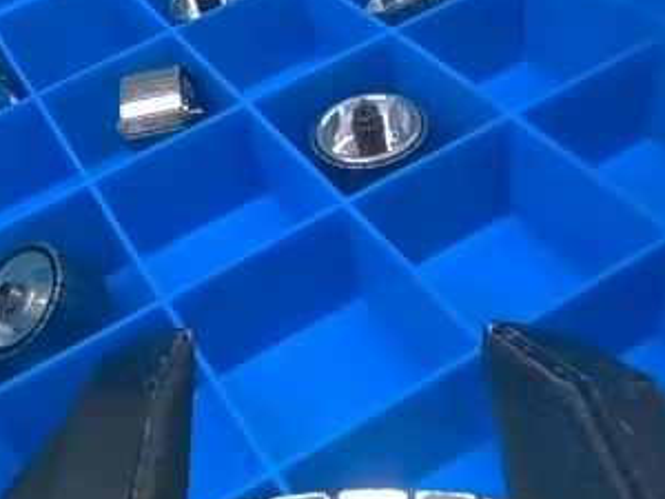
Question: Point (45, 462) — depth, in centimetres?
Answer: about 7.2 centimetres

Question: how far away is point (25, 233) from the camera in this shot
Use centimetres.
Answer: about 24.3 centimetres

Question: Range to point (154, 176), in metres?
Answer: about 0.254 metres

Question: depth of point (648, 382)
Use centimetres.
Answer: about 8.2 centimetres

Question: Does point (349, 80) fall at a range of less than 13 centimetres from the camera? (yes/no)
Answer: no

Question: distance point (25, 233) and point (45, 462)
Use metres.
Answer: about 0.184 metres

